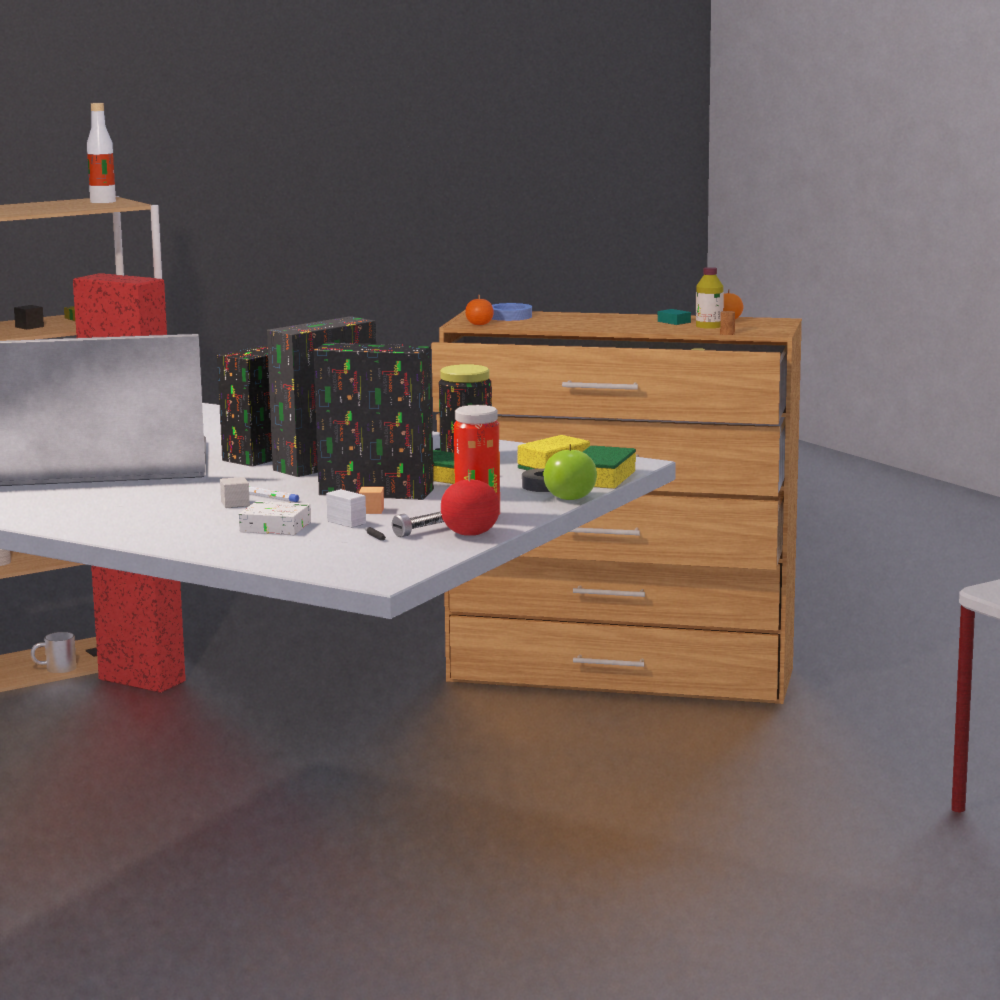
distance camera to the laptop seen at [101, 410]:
3.05 meters
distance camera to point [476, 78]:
6.97 meters
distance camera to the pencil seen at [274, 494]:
2.98 meters
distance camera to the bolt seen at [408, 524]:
2.77 meters
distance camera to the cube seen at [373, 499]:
2.90 meters
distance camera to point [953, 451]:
6.70 meters
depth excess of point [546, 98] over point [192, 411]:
4.06 meters
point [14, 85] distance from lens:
6.14 meters
